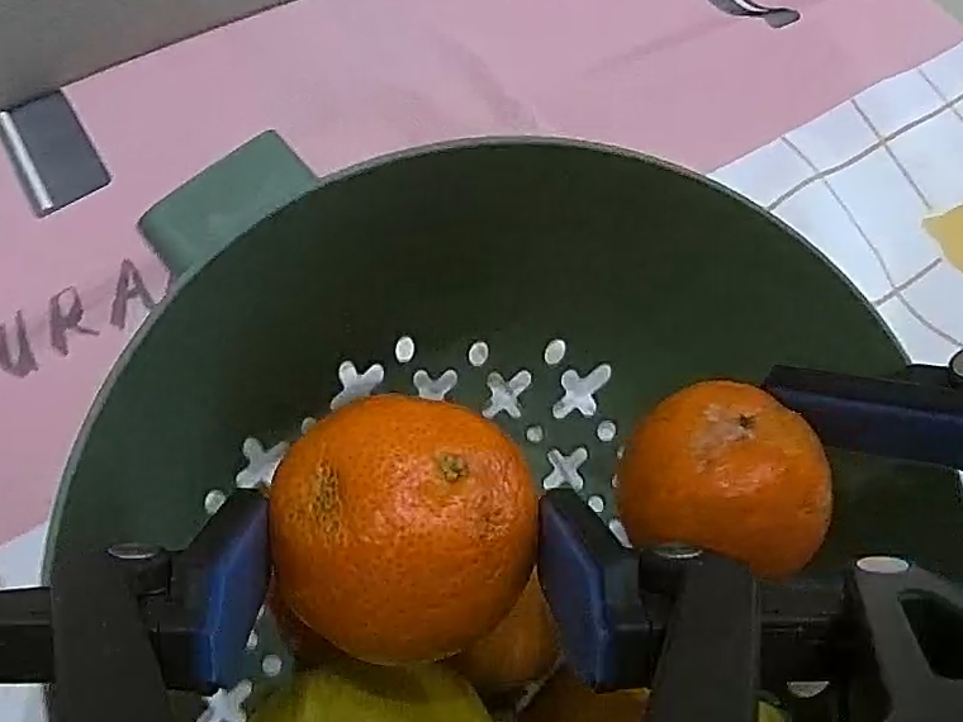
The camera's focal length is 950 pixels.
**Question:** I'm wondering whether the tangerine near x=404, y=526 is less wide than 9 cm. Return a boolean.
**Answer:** true

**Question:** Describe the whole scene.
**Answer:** A gripper with dark jaws and blue pads holds an orange citrus fruit over a green colander. More orange fruit and something yellow-green are in the colander. It sits on a pink surface with lettering, next to a white area with a grid of lines.

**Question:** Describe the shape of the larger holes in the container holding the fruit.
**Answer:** The larger holes are shaped like crosses or X's.

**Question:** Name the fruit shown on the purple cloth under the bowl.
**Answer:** The cloth isn't purple; it's pink and white.

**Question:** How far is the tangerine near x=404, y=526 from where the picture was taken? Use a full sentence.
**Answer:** The range from the camera to the tangerine near x=404, y=526 is 13.0 cm.

